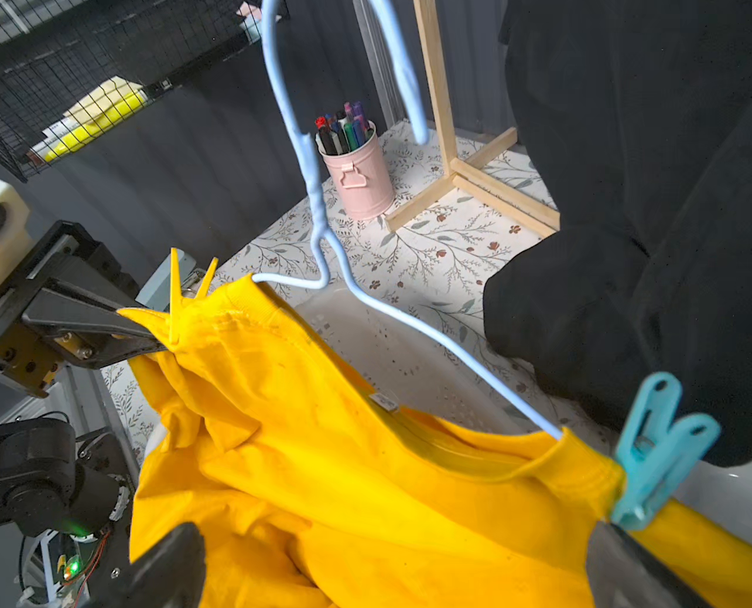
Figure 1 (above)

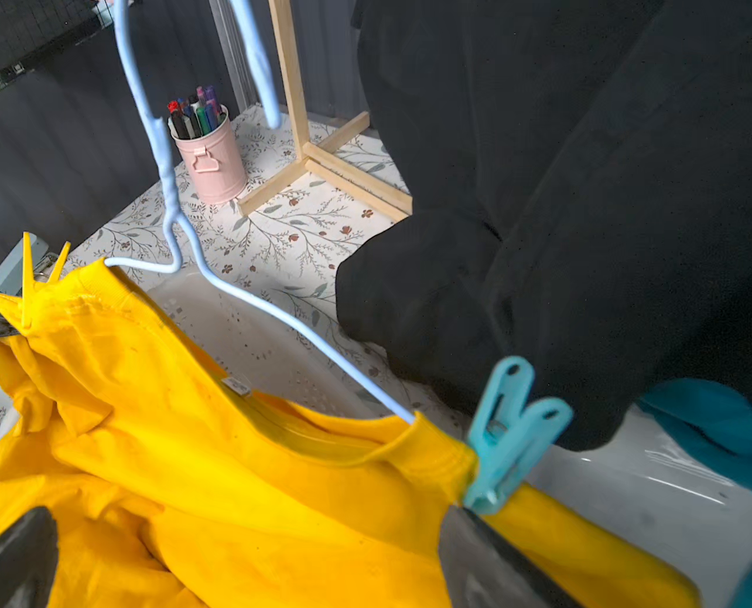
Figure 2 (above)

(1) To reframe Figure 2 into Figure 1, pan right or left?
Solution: left
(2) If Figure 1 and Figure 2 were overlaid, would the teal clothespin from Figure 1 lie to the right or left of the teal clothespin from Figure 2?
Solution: right
